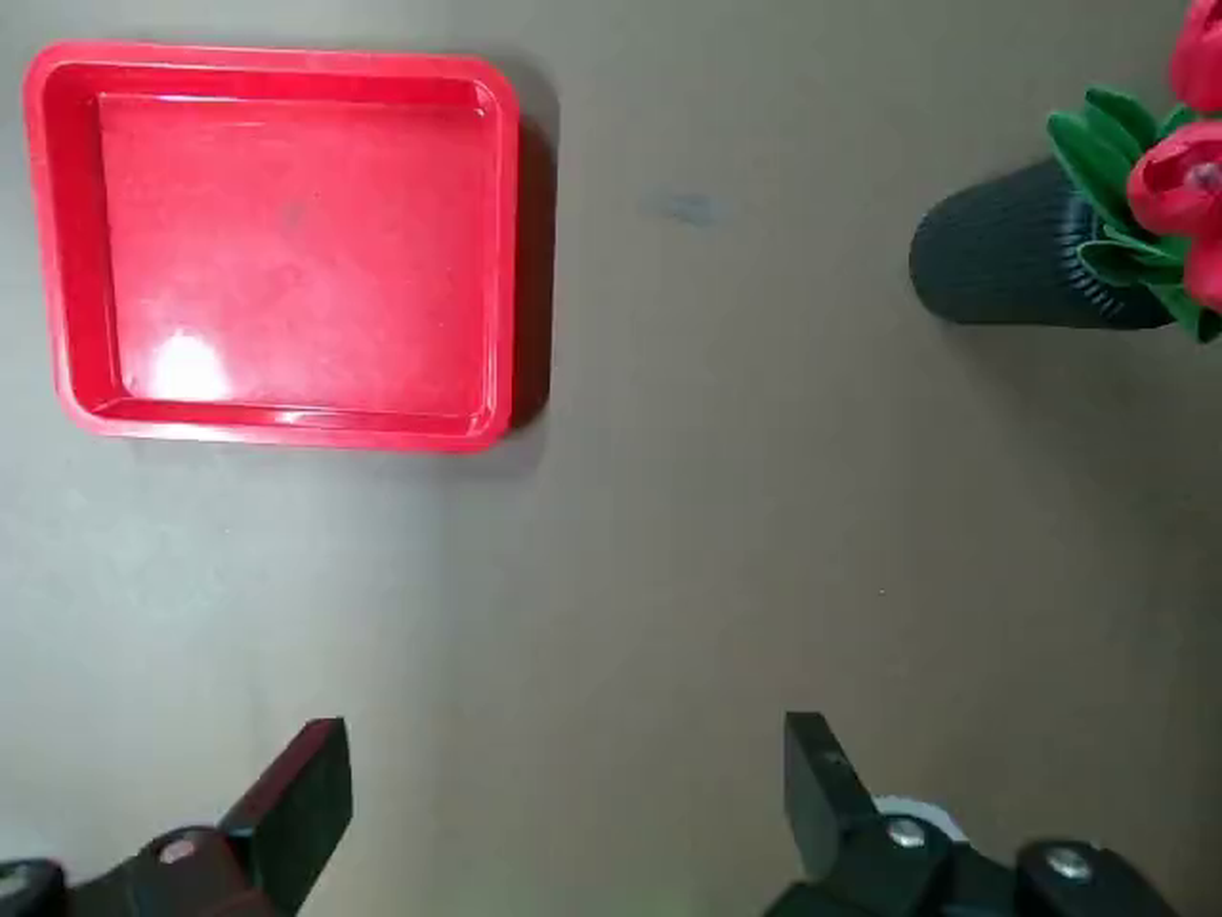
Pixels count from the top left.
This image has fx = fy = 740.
(1) With the gripper opened to 0.18 meters, will the red tray fit between the fingers? Reply YES or NO.
Solution: NO.
(2) Please report the distance between the lens and the red tray. Roughly is fine. Answer in a sentence.
Solution: The depth of the red tray is 0.53 meters.
